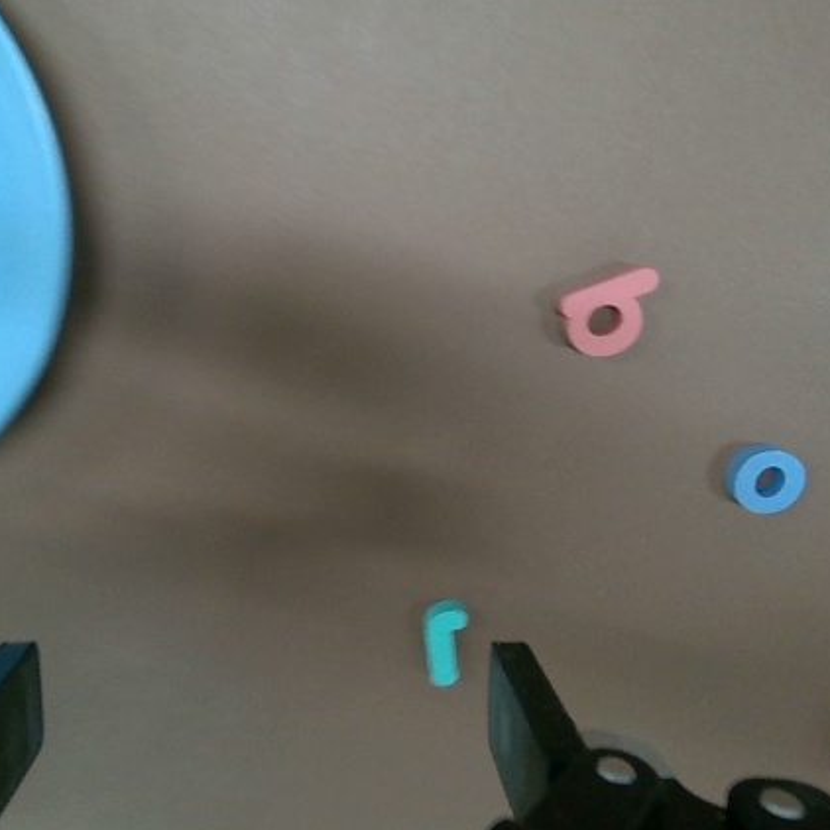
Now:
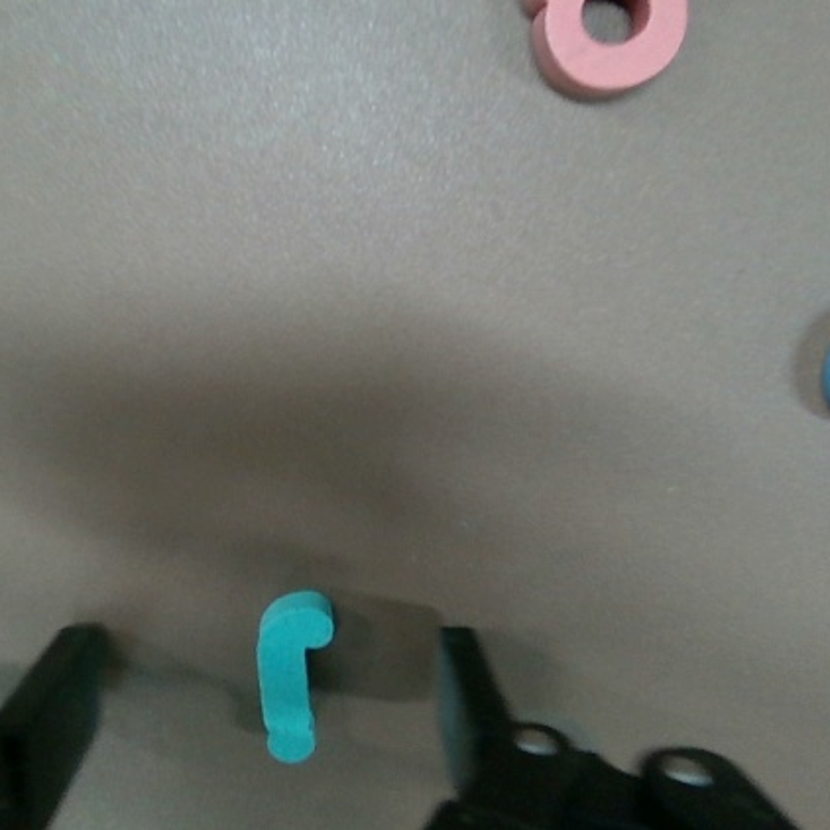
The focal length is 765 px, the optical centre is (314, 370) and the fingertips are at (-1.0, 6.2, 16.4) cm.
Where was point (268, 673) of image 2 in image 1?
[431, 642]
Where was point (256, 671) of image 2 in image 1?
[425, 640]
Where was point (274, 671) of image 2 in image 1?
[434, 641]
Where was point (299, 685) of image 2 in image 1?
[448, 647]
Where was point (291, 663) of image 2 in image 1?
[444, 637]
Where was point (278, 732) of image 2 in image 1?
[435, 671]
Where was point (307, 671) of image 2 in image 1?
[453, 640]
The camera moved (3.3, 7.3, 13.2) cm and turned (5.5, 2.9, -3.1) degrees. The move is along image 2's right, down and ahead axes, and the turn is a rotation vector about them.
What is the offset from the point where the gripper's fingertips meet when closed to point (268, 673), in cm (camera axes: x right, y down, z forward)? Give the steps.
Match in image 1: (431, 642)
Lens distortion: small
Corrected for the turn = (431, 642) rotated by (-5.5, -2.9, 3.1) degrees = (378, 731)
Shift in x = 378 − 268 = 110 px
Pixels from centre = 378 − 314 = 64 px
Depth = (focal length × move right − pixels from centre × move ahead) / shift = (765 × 3.3 − 64 × 13.2) / 110 = (2524.5 − 844.8) / 110 = 1679.7 / 110 = 15.3 cm
Right of the camera = (x − centre x) × depth / focal length = (268 − 314) × 15.3 / 765 = -0.9 cm
Down from the camera = (y − centre y) × depth / focal length = (673 − 370) × 15.3 / 765 = 6.1 cm
Offset = (right, down, depth) − fingertips = (-0.9, 6.1, 15.3) − (-1.0, 6.2, 16.4) = (0.1, -0.1, -1.1) cm
If I closed now, would that point be between the fingertips? yes
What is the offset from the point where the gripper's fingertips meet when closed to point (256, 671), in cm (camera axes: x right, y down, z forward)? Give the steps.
Match in image 1: (425, 640)
Lens distortion: small
Corrected for the turn = (425, 640) rotated by (-5.5, -2.9, 3.1) degrees = (372, 729)
Shift in x = 372 − 256 = 116 px
Pixels from centre = 372 − 314 = 58 px
Depth = (focal length × move right − pixels from centre × move ahead) / shift = (765 × 3.3 − 58 × 13.2) / 116 = (2524.5 − 765.6) / 116 = 1758.9 / 116 = 15.2 cm
Right of the camera = (x − centre x) × depth / focal length = (256 − 314) × 15.2 / 765 = -1.2 cm
Down from the camera = (y − centre y) × depth / focal length = (671 − 370) × 15.2 / 765 = 6.0 cm
Offset = (right, down, depth) − fingertips = (-1.2, 6.0, 15.2) − (-1.0, 6.2, 16.4) = (-0.2, -0.2, -1.2) cm
If I closed now, would that point be between the fingertips? yes
